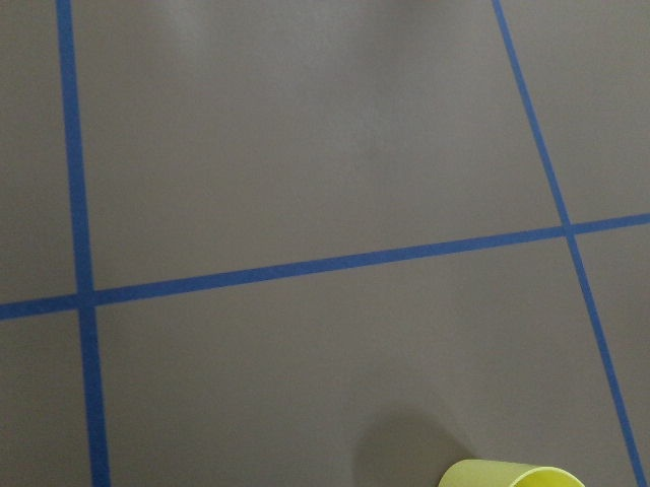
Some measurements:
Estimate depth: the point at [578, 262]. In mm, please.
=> That's 381 millimetres.
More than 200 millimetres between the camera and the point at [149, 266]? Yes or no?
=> yes
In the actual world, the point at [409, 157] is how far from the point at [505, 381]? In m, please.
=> Just about 0.178 metres.
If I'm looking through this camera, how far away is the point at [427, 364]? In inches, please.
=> Estimated at 12.8 inches.
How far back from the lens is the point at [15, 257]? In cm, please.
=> The point at [15, 257] sits about 26.7 centimetres away.
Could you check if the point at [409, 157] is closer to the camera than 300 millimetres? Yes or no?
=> no
